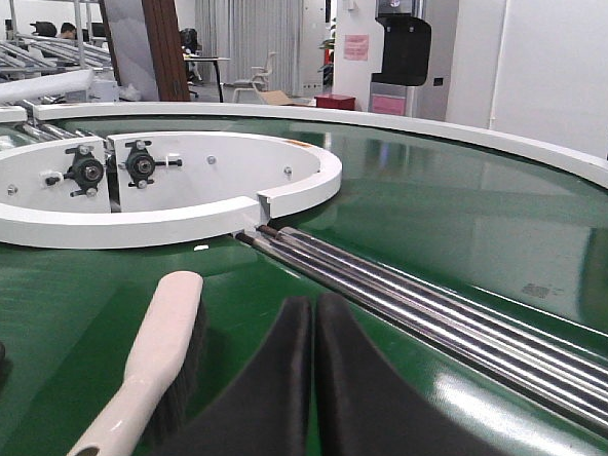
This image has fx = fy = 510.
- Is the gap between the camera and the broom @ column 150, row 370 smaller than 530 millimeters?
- yes
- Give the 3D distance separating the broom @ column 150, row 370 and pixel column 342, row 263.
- Close to 32.8 centimeters.
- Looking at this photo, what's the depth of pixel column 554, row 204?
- That's 84.3 centimeters.
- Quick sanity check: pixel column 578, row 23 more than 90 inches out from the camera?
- yes
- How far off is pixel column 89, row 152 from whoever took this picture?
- Maybe 103.2 centimeters.
